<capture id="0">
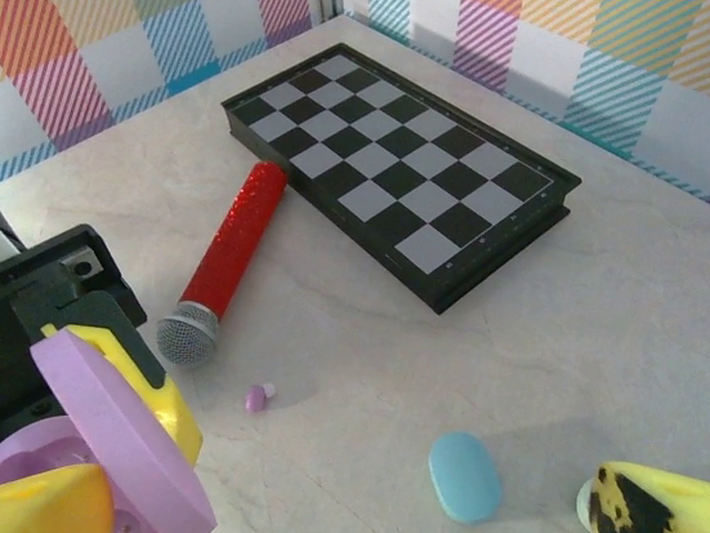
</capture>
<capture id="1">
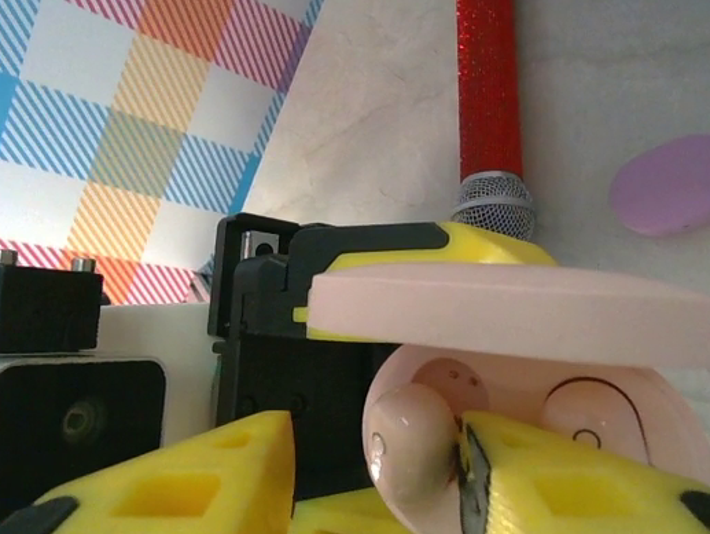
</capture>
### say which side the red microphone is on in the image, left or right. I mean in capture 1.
right

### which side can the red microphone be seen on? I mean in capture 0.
left

